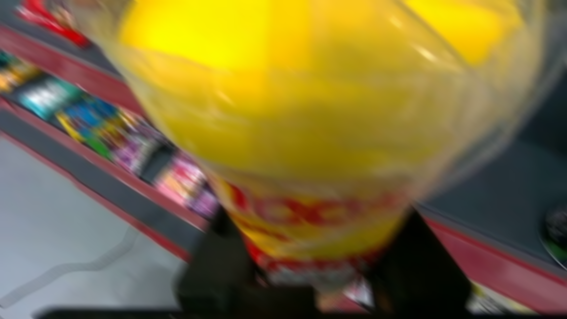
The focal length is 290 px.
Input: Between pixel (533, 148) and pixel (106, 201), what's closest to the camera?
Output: Pixel (533, 148)
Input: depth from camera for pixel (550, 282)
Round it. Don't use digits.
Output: Twenty-four centimetres
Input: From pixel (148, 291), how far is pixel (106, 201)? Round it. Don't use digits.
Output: Forty centimetres
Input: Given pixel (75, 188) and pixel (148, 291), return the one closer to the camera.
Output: Pixel (148, 291)
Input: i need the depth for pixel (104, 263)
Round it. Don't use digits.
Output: One hundred fifteen centimetres
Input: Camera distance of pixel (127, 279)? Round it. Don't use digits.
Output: One hundred twelve centimetres
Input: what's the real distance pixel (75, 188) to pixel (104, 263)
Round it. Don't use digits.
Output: Thirty-nine centimetres
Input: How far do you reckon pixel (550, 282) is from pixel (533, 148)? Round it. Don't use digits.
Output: Fourteen centimetres
